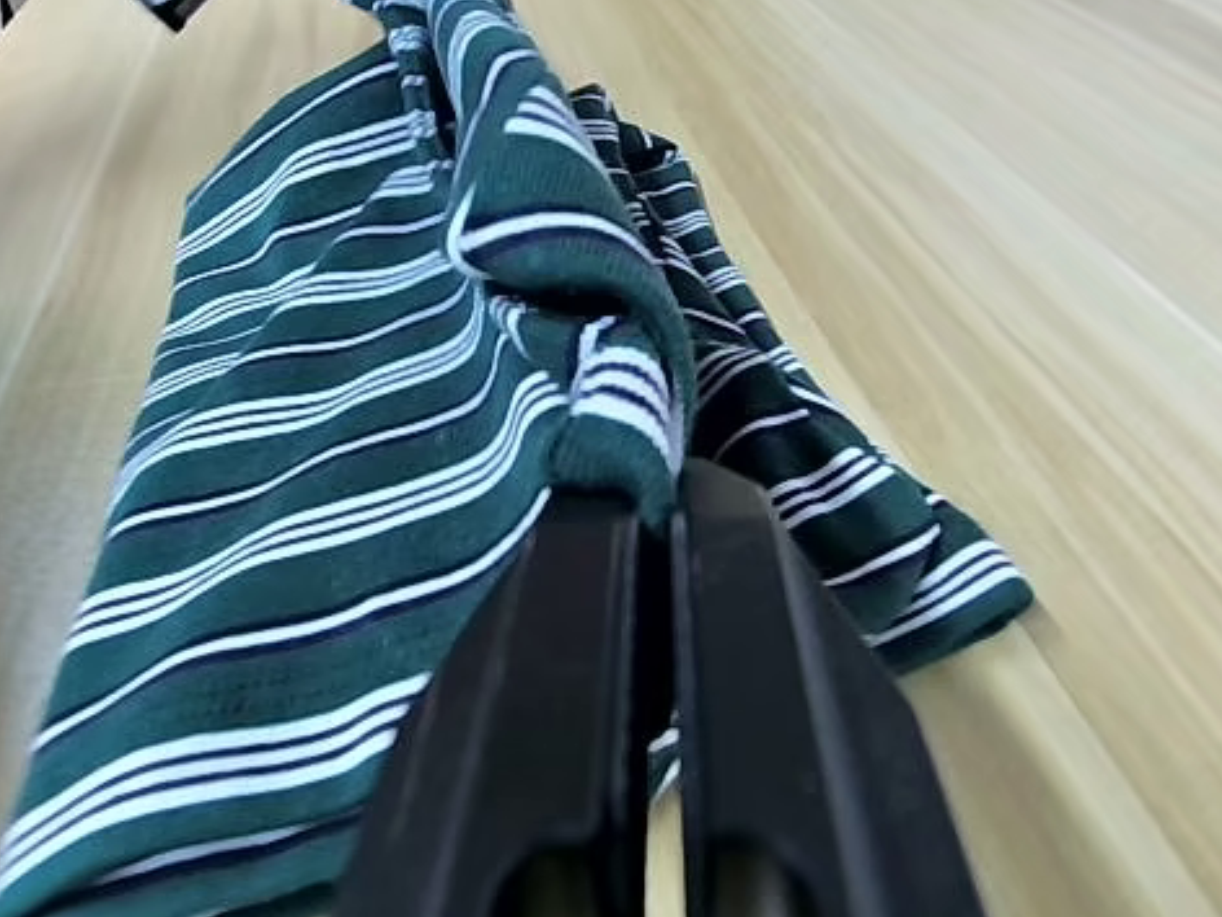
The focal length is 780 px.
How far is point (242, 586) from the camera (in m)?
0.154
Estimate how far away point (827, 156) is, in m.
0.271
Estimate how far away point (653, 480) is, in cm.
8.2
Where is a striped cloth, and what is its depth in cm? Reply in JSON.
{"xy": [379, 317], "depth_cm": 21.2}
